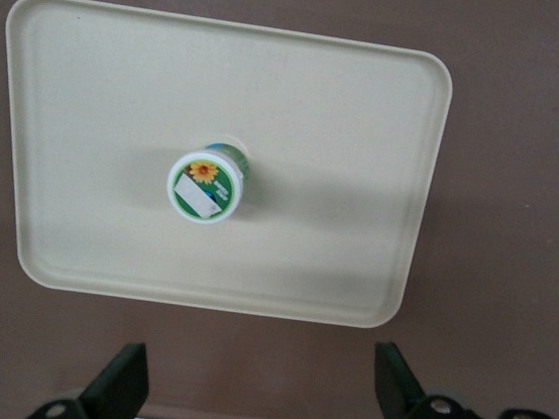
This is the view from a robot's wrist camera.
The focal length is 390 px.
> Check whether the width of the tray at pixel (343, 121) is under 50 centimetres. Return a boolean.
True
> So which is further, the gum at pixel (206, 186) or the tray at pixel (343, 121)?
The tray
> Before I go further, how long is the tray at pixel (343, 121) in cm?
38.8 centimetres
